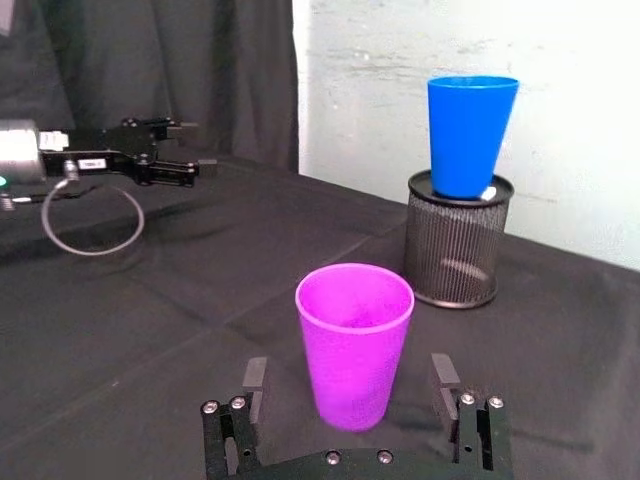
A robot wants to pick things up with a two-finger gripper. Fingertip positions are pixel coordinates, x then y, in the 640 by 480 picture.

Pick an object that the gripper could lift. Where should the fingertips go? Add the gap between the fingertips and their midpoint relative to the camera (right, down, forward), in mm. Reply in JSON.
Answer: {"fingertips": [[279, 332], [429, 343]], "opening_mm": 83, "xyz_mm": [19, 54, 219]}

